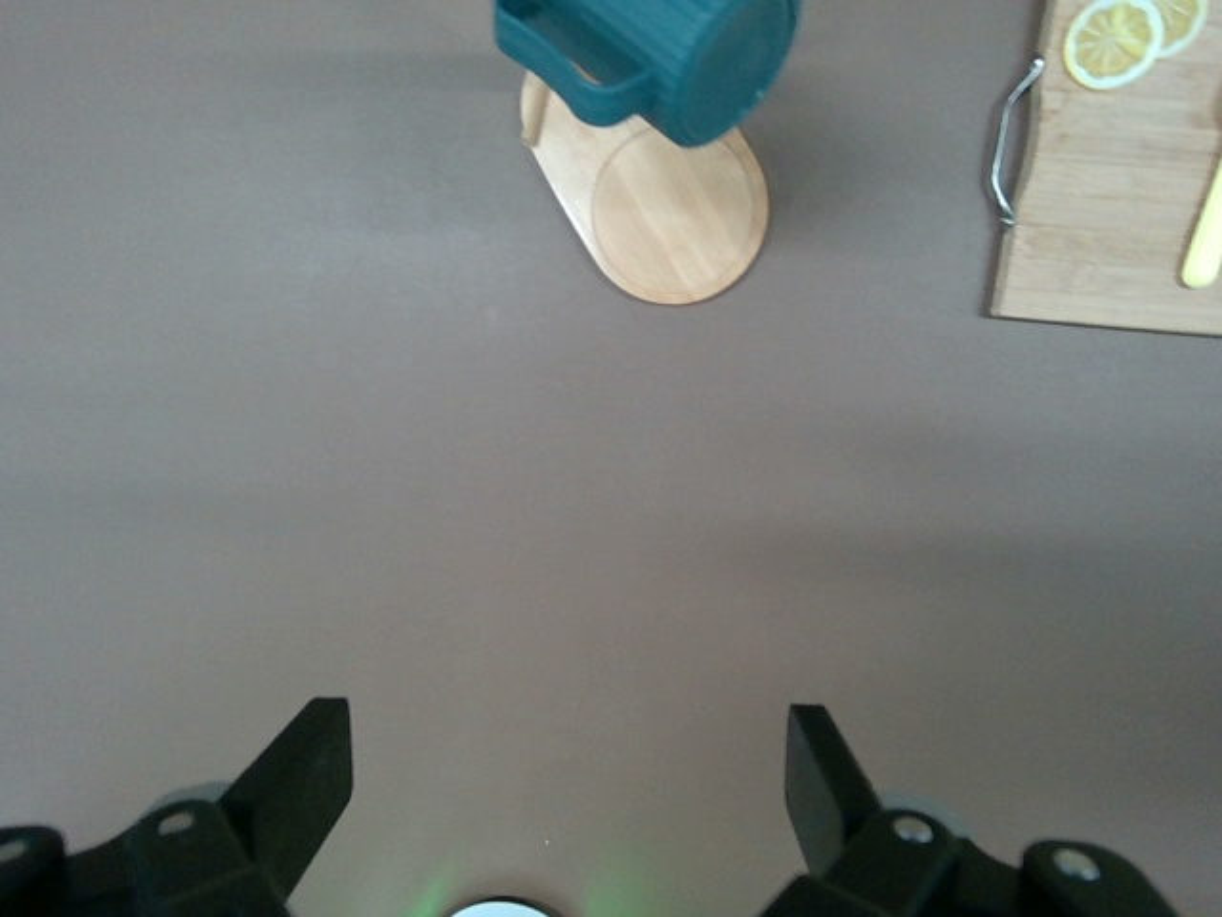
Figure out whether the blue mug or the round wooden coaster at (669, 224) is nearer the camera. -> the blue mug
